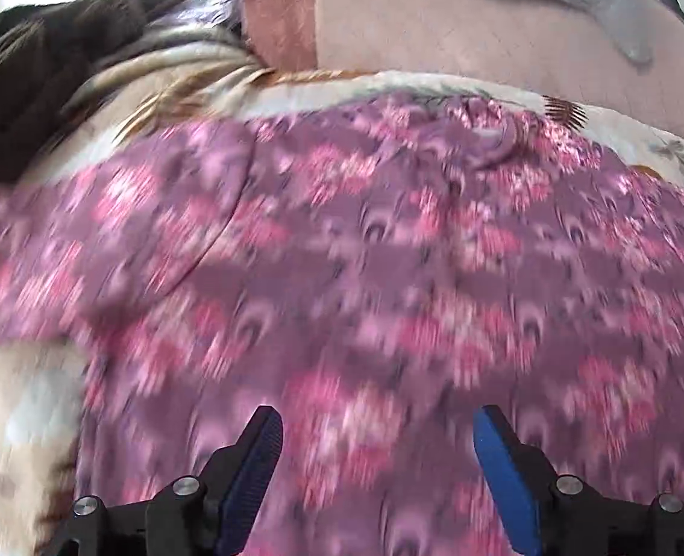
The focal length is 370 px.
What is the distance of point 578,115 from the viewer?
31.1 centimetres

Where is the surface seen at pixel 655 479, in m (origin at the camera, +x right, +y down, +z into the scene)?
(0.144, 0.090, 0.105)

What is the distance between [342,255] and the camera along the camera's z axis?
0.585ft

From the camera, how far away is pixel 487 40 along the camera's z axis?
33.7 cm

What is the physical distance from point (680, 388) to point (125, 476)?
27.2cm

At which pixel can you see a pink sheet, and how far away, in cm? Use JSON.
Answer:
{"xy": [487, 30], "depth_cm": 32.8}

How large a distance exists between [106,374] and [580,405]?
0.709 feet

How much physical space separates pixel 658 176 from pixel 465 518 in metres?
0.359

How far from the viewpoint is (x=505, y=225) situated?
197 millimetres

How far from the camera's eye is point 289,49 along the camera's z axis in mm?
364

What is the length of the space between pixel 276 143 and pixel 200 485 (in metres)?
0.218

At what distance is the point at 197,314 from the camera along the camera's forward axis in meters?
0.157

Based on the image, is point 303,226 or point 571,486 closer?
point 571,486

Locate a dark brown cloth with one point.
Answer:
(15, 79)

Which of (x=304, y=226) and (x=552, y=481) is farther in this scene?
(x=304, y=226)

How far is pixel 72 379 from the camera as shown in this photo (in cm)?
14.2

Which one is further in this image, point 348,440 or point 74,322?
point 74,322

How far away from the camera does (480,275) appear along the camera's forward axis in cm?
17.5

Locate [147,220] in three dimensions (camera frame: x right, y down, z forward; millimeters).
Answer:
(-115, -36, 196)
